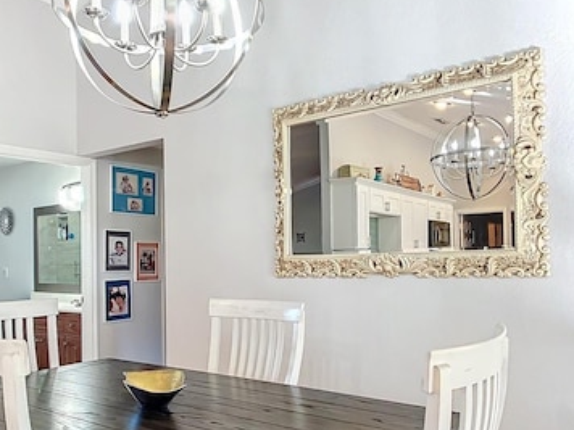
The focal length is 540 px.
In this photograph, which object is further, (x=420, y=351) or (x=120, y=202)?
(x=120, y=202)

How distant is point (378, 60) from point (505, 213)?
1.00 metres

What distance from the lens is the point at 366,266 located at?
9.21ft

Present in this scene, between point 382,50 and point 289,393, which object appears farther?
point 382,50

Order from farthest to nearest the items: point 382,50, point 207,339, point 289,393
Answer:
point 207,339 → point 382,50 → point 289,393

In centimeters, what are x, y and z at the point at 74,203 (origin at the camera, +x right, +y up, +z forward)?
(-192, 9, 486)

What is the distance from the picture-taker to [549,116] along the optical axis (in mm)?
2400

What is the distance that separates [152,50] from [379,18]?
1.44 m

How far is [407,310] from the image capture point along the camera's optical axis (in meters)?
2.69

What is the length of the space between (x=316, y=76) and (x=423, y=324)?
1.44 metres

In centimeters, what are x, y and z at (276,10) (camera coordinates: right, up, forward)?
(-7, 116, 322)

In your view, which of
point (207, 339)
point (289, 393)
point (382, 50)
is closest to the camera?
point (289, 393)

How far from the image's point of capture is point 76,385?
1962mm

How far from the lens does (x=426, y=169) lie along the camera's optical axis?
267 centimetres

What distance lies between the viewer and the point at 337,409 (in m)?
1.70

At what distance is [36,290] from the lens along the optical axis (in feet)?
18.9

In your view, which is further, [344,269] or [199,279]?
[199,279]

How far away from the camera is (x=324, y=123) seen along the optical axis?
300 cm

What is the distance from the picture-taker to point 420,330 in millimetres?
2641

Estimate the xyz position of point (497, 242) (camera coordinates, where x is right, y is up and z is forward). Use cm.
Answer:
(93, -13, 248)

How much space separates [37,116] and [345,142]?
246cm

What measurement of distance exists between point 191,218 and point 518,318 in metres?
2.02

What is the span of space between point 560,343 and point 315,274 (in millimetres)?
1212
